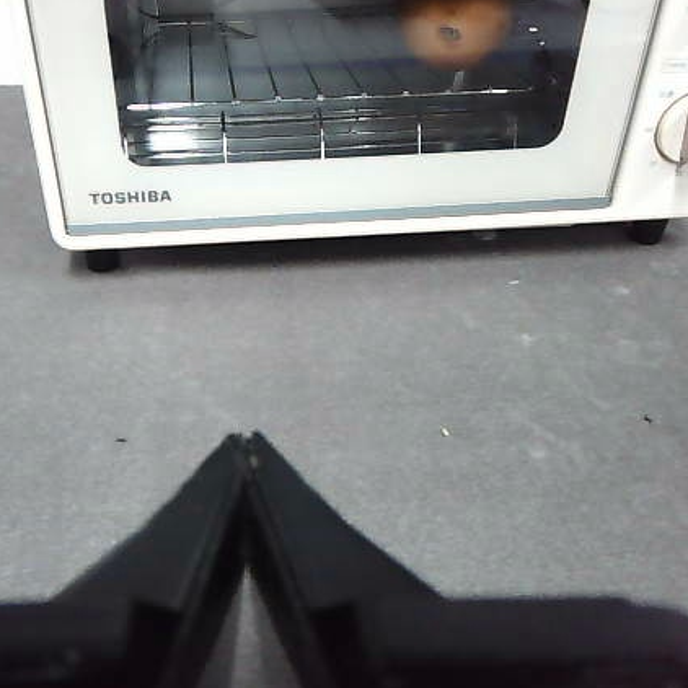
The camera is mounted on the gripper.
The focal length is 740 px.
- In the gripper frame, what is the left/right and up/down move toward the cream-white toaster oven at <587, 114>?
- 16.8 cm right, 3.2 cm up
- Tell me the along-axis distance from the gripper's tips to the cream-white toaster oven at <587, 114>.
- 27.1 cm
